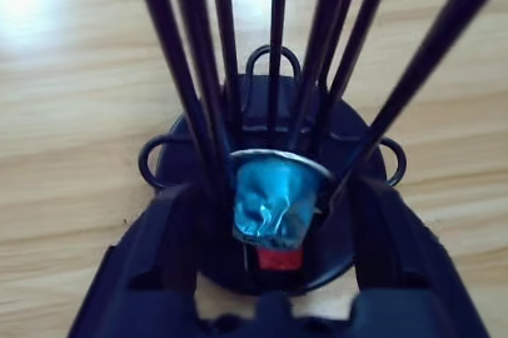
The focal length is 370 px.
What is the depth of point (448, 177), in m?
0.189
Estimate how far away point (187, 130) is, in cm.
17.3
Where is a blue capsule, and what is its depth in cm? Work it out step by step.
Pixel: (274, 198)
Endpoints: (280, 152), (280, 249)
Apparent span = 249 - 152 = 97 px
Physical span ~ 3.0 cm
Distance = focal length * physical span / apparent span = 370 * 3.0 / 97 = 11.4 cm
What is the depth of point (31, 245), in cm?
17.0
